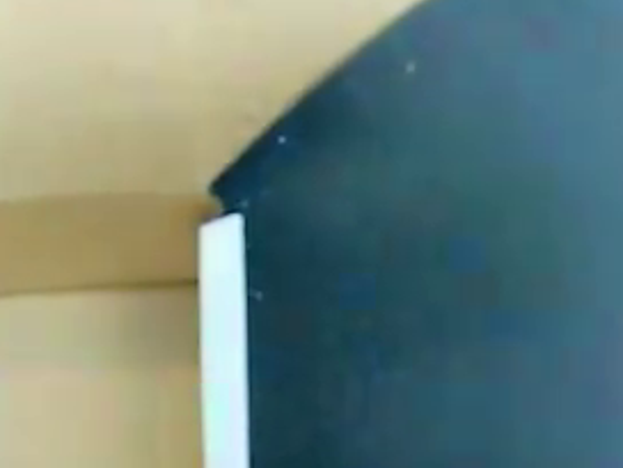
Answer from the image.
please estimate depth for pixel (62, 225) ~0.102 meters.
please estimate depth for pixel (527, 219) ~0.125 meters.
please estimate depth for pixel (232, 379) ~0.065 meters.
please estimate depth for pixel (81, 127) ~0.109 meters.
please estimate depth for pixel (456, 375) ~0.108 meters.
